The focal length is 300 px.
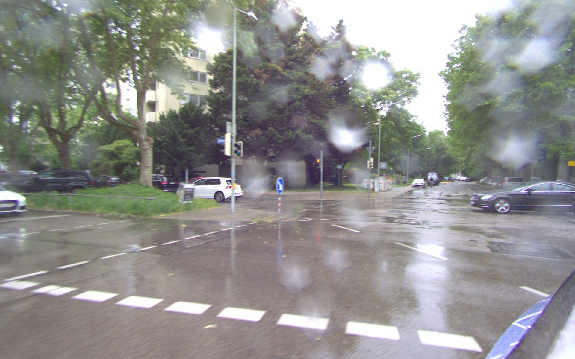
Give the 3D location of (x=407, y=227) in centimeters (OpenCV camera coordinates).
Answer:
(369, 148, 883)

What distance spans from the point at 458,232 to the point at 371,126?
84.1 feet

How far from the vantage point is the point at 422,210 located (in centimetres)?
1335

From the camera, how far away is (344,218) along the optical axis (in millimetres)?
10825

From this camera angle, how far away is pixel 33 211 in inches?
508

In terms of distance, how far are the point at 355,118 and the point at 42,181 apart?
25.4 metres

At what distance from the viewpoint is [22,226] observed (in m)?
8.92

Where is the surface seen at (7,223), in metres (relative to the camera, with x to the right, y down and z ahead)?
(-10.15, 1.68, 10.93)

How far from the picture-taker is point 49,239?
7.23m

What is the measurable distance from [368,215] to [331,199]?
9.96 metres

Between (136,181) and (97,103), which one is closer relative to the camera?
(97,103)

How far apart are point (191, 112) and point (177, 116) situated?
145cm

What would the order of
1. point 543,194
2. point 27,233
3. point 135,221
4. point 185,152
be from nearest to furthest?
point 27,233, point 135,221, point 543,194, point 185,152

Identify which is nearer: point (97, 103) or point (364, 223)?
point (364, 223)

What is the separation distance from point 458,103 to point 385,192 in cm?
1389

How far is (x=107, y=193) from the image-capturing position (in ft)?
49.2

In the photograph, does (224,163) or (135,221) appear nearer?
(135,221)

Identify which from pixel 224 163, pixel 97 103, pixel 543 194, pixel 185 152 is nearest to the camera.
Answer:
pixel 543 194

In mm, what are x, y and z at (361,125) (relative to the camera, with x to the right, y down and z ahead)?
(8035, -5030, 30918)

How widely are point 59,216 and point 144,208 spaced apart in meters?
2.99

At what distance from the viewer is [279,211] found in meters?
11.2

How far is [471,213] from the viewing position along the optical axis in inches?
478

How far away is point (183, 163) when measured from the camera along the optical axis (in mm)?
28975
